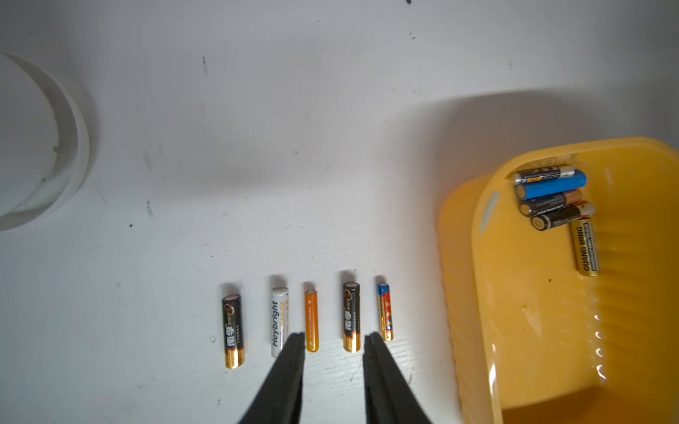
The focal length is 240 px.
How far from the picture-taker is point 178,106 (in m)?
0.194

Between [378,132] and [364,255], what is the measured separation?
0.100m

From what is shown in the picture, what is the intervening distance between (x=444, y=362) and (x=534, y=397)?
3.52 inches

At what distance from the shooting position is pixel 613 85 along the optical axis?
0.226 m

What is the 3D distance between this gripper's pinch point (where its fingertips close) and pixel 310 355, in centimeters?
12.4

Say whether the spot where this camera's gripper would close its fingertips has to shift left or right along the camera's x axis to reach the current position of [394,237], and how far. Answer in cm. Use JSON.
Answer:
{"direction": "right", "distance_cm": 5.0}

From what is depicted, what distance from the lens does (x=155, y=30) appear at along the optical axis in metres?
0.194

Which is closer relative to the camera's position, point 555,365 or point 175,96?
point 175,96

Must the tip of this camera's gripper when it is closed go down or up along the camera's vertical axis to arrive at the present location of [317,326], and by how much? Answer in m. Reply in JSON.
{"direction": "down", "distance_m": 0.039}

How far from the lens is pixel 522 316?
0.695 feet

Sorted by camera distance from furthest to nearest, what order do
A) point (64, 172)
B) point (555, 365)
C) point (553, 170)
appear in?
point (555, 365)
point (553, 170)
point (64, 172)

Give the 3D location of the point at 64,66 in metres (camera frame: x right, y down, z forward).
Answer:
(-0.214, -0.105, 0.187)

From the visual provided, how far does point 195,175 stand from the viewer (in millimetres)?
194

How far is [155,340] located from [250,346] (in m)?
0.075

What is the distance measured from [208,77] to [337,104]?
10.9cm

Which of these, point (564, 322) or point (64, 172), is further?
point (564, 322)

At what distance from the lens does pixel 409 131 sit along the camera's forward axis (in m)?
0.209

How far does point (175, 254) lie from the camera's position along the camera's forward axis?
19.2 centimetres

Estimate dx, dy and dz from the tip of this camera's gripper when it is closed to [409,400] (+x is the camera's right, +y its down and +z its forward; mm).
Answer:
(19, -3, -33)

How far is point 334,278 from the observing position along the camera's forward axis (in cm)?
20.1

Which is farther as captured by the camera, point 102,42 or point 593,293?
point 593,293

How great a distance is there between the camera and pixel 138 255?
189 mm

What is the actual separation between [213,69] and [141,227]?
0.134m

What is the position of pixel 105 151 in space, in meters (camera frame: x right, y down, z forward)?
(-0.184, -0.043, 0.188)

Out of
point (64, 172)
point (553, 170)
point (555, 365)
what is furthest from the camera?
point (555, 365)

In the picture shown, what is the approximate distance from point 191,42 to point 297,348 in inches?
9.19

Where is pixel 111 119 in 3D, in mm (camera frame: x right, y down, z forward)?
(-180, -66, 189)
